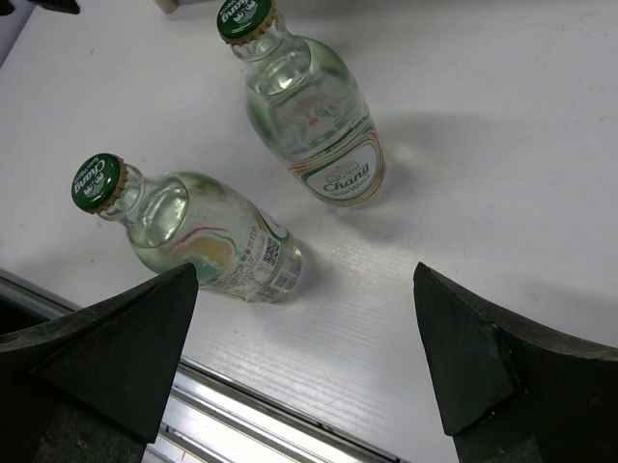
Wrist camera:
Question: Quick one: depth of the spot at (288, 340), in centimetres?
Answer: 28.3 centimetres

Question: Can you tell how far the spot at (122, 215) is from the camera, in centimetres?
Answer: 16.8 centimetres

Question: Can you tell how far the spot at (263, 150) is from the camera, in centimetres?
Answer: 35.0 centimetres

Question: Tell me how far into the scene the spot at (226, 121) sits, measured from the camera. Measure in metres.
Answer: 0.381 metres

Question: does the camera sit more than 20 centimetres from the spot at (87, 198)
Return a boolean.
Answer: false

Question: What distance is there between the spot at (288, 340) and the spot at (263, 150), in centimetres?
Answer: 17.2 centimetres

